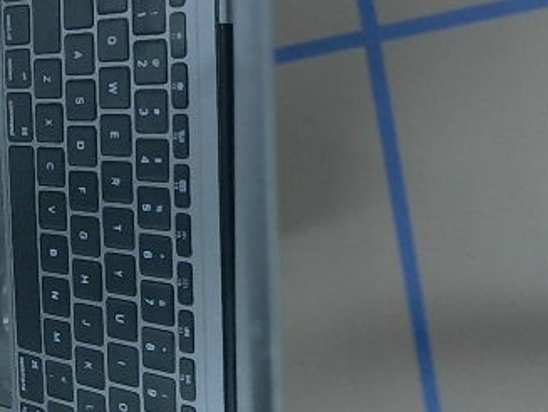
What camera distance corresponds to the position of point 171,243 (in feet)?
0.912

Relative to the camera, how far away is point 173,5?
26.6cm

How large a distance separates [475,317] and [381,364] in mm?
67

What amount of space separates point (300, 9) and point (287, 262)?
15.8 centimetres

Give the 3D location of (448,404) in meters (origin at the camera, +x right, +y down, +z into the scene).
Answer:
(0.112, 0.128, 0.528)

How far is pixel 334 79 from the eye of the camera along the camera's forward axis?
1.564ft

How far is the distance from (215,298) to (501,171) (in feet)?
0.935

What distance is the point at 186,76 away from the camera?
266 mm

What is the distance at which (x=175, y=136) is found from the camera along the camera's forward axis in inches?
10.69

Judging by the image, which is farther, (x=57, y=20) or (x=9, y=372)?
(x=9, y=372)

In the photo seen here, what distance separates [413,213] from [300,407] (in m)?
0.148

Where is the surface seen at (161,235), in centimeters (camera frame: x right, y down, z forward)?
(-4.1, 1.1, 28.0)

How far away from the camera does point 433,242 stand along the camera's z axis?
1.654 feet

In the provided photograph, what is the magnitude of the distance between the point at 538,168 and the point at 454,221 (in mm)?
61

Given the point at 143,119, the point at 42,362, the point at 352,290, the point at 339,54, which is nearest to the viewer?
the point at 143,119

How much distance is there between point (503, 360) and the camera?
0.525m

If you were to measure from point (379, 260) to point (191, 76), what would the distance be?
0.879ft

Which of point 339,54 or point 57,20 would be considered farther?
point 339,54

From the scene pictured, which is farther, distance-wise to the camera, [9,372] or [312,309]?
[312,309]

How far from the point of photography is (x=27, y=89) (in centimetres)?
31.1

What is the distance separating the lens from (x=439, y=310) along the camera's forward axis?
1.682 ft

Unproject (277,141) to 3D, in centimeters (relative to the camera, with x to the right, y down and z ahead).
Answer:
(0.2, -4.0, 48.3)

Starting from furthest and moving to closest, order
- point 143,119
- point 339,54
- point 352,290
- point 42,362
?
1. point 352,290
2. point 339,54
3. point 42,362
4. point 143,119
